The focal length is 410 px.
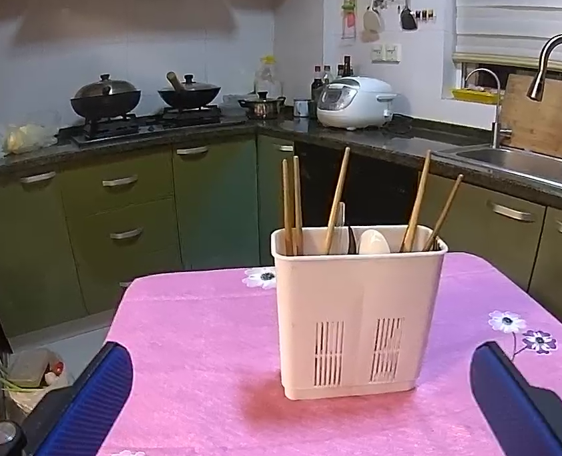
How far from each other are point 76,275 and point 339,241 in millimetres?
1479

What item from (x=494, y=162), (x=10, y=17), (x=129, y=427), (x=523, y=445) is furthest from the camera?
(x=10, y=17)

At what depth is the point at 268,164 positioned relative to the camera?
1811mm

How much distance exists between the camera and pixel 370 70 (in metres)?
1.907

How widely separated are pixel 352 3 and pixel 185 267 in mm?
1560

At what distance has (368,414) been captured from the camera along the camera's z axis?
0.354 meters

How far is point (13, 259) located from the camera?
1.361 m

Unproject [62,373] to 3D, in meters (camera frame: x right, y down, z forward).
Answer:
(-0.710, 0.465, 1.133)

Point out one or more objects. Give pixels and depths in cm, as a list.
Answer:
- rice cooker (354, 103): 153.6 cm
- white spoon (371, 241): 33.4 cm
- white slotted utensil holder (358, 319): 34.5 cm

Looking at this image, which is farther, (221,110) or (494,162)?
(221,110)

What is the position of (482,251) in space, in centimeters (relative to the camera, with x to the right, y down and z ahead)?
(53.7, 6.2, 100.7)

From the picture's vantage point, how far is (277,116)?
2098 millimetres

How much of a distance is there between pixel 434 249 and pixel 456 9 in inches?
64.70

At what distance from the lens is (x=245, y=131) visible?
1794mm

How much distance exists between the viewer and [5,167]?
1.254 metres

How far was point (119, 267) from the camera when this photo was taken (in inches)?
64.66

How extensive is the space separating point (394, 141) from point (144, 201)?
100.6 cm

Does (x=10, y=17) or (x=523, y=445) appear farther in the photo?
(x=10, y=17)
